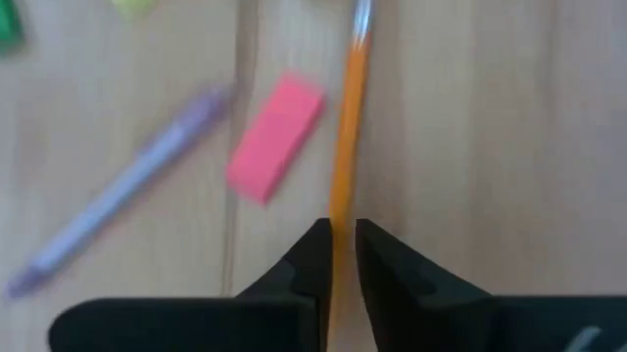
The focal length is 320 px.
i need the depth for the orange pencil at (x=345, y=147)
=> approximately 12.0 cm
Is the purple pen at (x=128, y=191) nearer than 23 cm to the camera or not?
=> yes
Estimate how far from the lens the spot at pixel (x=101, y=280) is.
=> approximately 13.7 cm
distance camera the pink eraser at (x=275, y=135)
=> approximately 12.4 cm
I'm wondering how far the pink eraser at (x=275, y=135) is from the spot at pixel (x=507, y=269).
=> approximately 9.6 cm
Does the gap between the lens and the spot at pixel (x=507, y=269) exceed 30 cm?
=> no
